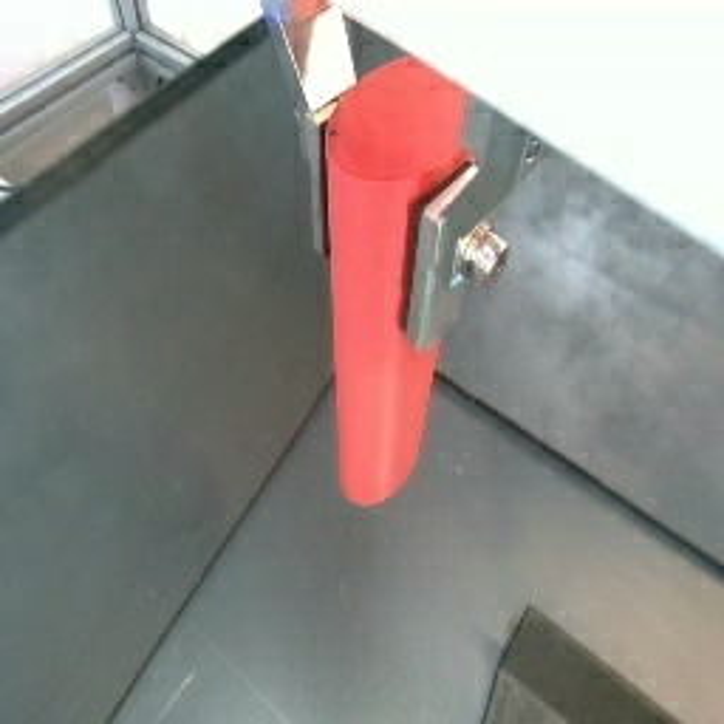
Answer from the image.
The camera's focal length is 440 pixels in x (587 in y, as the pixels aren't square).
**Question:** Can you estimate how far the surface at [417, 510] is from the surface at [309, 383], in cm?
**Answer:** 12.4 centimeters

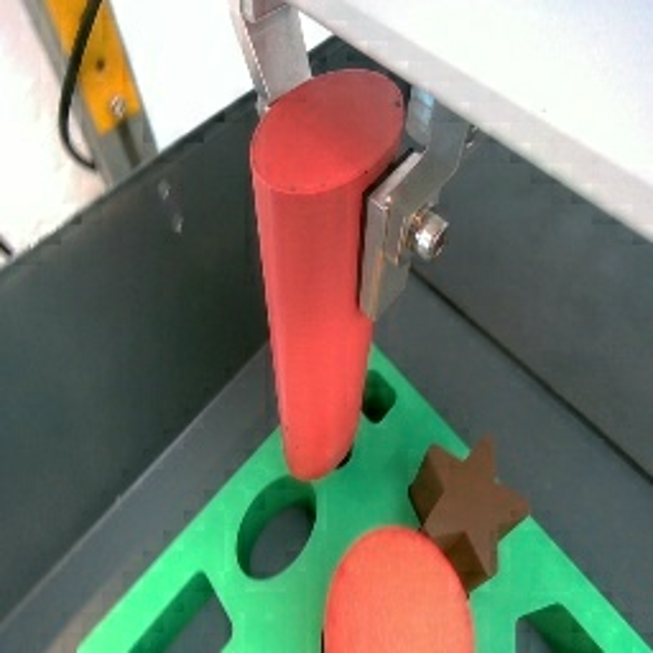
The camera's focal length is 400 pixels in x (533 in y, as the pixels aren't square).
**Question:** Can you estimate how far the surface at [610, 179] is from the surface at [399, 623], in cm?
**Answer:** 11.8 centimeters

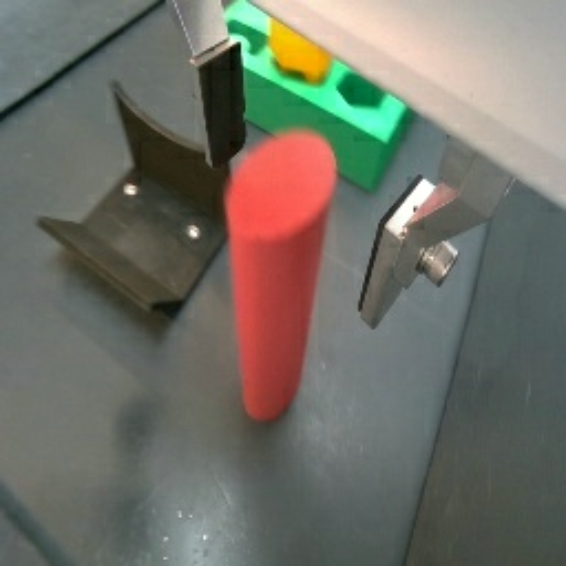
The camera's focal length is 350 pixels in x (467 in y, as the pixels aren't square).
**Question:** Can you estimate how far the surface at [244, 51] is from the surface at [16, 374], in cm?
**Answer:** 30.6 centimeters

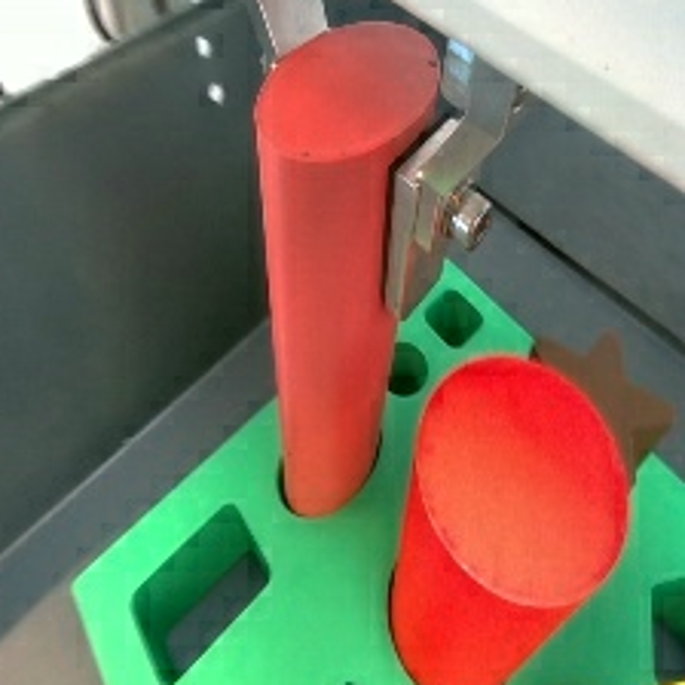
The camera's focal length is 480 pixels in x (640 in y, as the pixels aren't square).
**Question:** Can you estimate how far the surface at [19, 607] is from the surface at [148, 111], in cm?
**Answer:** 20.3 centimeters

